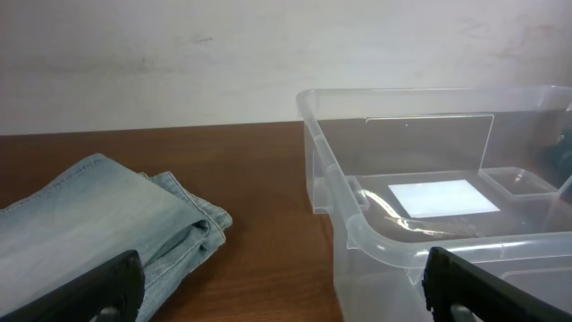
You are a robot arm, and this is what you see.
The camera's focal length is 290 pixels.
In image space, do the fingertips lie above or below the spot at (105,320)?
In the picture, the fingertips are above the spot at (105,320).
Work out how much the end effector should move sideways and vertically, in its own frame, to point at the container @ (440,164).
You'd move 0.237 m to the right and 0.128 m down.
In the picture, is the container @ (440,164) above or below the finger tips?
The container @ (440,164) appears above the finger tips in the picture.
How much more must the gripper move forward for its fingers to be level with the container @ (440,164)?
0.330 m forward.
